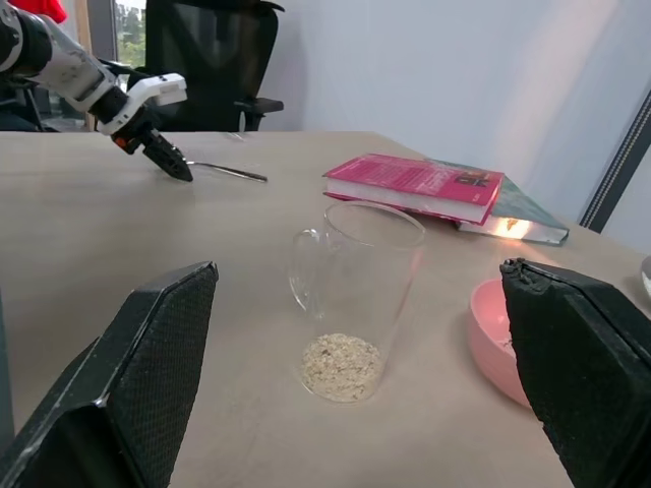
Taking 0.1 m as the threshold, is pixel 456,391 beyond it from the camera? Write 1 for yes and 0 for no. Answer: 1
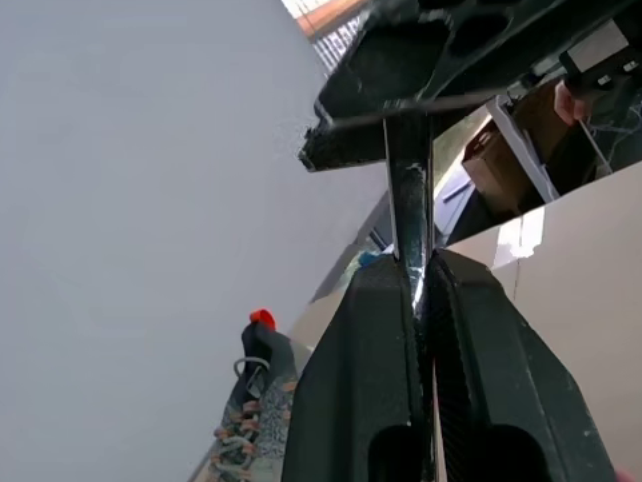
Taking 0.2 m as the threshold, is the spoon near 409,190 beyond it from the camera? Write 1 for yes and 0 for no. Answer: 0
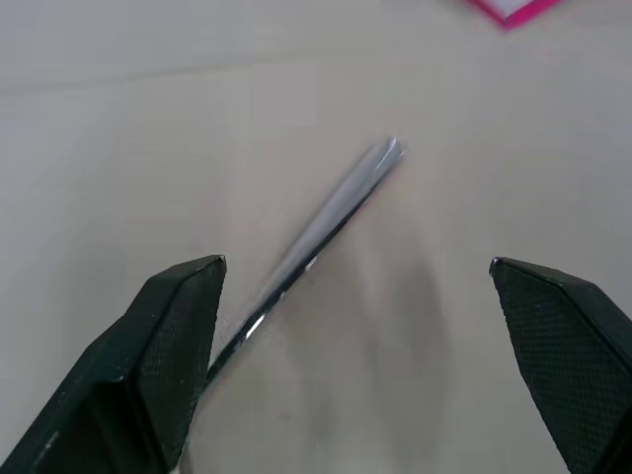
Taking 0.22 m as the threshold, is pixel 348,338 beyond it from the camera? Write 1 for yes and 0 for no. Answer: 0
